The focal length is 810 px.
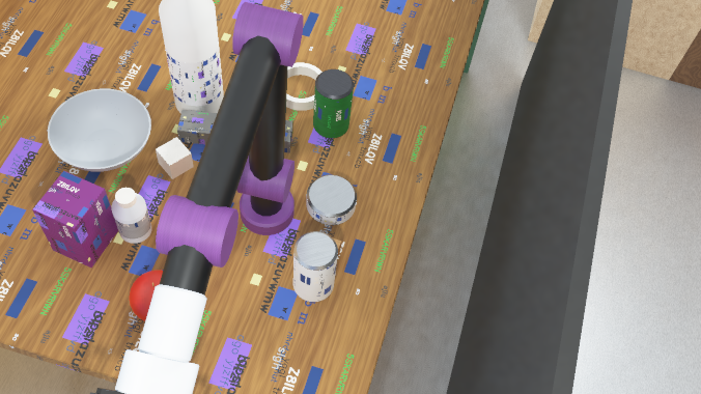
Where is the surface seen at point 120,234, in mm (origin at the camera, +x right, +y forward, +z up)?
(-372, 1338, -61)

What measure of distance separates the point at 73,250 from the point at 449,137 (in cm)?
135.2

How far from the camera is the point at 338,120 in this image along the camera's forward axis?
56.49 inches

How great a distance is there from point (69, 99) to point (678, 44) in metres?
1.83

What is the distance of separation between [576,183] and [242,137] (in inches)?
16.64

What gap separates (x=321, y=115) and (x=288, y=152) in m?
0.09

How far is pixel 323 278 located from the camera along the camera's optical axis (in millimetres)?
1238

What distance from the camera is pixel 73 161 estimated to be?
1.39 m

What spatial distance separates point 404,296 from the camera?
2.12 metres

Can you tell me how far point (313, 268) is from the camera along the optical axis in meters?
1.21

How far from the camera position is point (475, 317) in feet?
5.96

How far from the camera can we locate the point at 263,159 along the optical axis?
1.22 metres

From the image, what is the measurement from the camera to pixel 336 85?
1391 millimetres

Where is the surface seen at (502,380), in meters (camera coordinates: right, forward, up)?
(0.218, 1.161, -0.263)

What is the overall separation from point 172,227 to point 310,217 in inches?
19.43

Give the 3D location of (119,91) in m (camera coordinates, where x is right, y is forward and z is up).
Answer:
(-0.401, 1.436, 0.183)

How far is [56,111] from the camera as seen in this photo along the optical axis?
1405mm

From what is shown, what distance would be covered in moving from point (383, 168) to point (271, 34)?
0.48 metres
